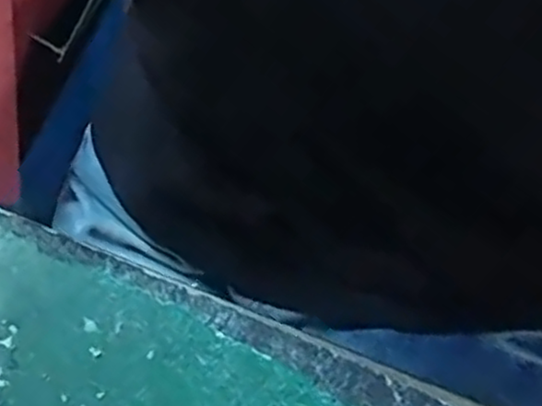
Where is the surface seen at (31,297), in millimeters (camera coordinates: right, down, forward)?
(-89, 35, 253)

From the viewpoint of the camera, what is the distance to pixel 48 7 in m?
0.910

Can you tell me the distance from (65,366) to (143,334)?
3.0cm

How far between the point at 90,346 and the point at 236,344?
0.053 m

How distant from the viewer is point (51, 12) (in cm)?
91.5

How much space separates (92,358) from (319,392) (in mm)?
82

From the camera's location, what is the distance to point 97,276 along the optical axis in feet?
0.856

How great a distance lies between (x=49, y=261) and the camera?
0.261 m

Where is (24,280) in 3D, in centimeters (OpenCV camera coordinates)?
(-9.2, 2.9, 25.6)

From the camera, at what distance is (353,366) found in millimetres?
261

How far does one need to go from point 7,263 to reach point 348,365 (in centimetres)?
13.2

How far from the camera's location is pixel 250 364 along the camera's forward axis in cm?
25.5

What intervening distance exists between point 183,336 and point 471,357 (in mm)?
235

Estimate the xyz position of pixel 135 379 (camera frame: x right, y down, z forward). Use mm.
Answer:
(-48, 63, 246)

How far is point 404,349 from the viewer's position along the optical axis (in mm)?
434

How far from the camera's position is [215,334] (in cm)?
25.8

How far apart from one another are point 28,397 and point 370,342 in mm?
244

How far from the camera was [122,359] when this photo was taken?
248 millimetres
